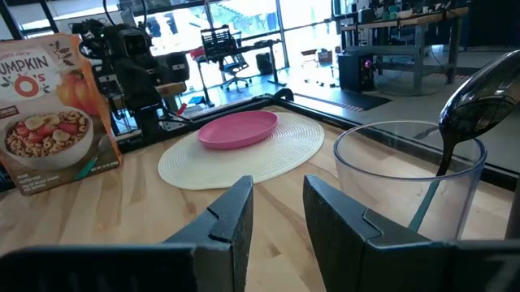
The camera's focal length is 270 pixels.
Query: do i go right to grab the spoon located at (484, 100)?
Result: Yes
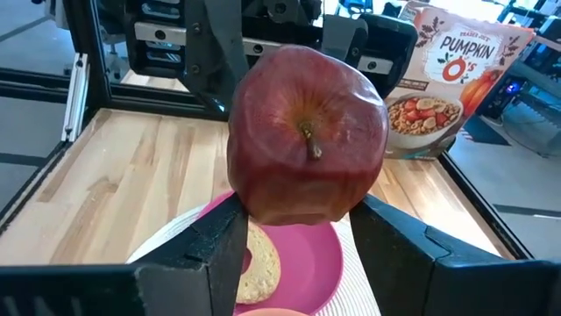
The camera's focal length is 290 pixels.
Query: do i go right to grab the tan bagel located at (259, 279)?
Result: No
